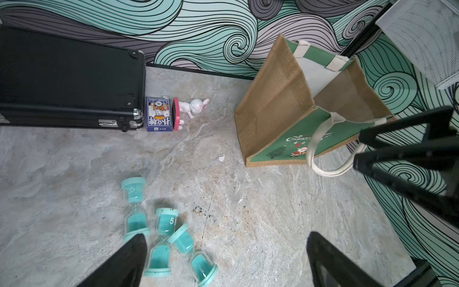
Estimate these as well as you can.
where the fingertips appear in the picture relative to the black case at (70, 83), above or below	Below.
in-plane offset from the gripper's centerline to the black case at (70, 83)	Left: 31.3 centimeters / up: 4.9 centimeters.
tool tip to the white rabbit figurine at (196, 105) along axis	37.5 centimeters.
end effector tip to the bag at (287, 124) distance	27.0 centimeters.
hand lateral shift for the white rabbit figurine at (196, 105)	Left: 7.9 centimeters.
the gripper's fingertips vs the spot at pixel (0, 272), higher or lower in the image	Higher.
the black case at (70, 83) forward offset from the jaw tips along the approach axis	28.1 centimeters.
